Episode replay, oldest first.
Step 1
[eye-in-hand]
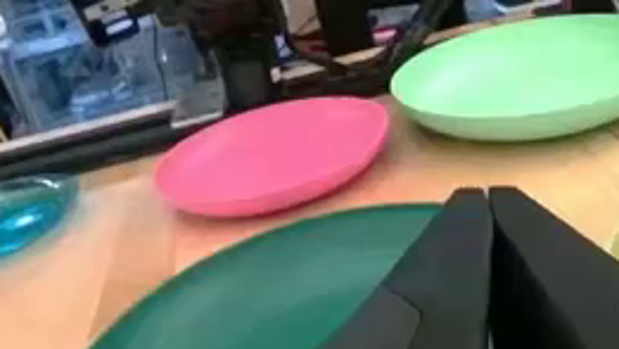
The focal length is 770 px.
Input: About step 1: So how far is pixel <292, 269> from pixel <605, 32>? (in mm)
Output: 417
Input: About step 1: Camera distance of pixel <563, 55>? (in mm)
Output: 684
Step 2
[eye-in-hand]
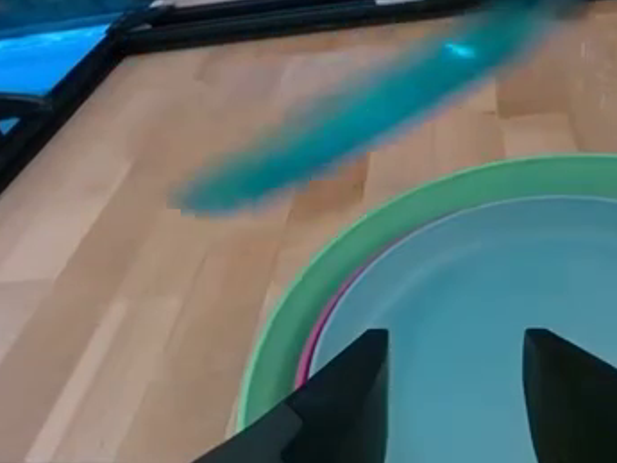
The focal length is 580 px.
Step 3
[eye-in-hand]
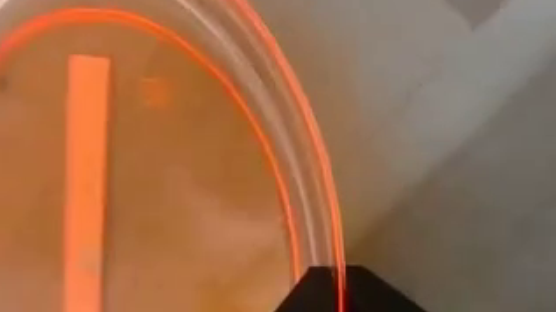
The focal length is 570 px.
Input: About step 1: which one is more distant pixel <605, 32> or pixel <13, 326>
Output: pixel <605, 32>
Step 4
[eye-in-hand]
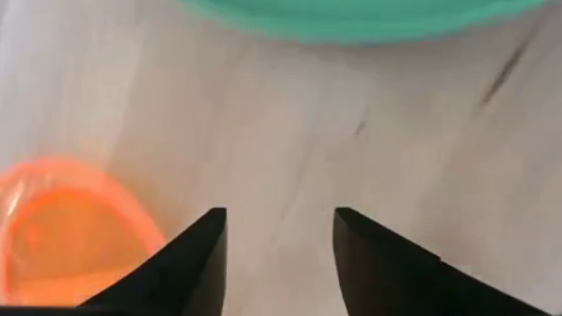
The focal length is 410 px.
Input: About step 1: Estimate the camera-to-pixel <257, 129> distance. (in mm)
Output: 701
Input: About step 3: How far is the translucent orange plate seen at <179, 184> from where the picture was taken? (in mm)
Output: 131
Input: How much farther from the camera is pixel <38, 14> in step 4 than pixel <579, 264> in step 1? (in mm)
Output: 129
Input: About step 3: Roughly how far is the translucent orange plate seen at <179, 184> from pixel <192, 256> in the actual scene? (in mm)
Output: 17
